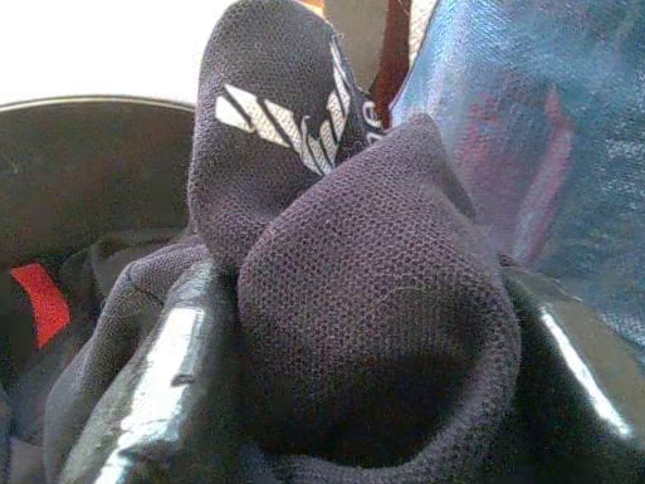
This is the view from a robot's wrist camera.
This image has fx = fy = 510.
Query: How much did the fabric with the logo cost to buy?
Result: I can't tell from the photo.
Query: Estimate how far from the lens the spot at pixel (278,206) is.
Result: 8.7 centimeters from the camera.
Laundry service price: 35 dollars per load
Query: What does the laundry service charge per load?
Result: 35 dollars
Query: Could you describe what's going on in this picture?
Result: Two shiny black gripper fingers are holding a bunched-up piece of dark textured fabric with a white striped logo on it. Behind it on the left is a dark, round-rimmed container with more dark fabric and a red strip inside. On the right is a shiny blue material with a pinkish-red patch.
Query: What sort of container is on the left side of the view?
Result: A dark container with a rounded rim
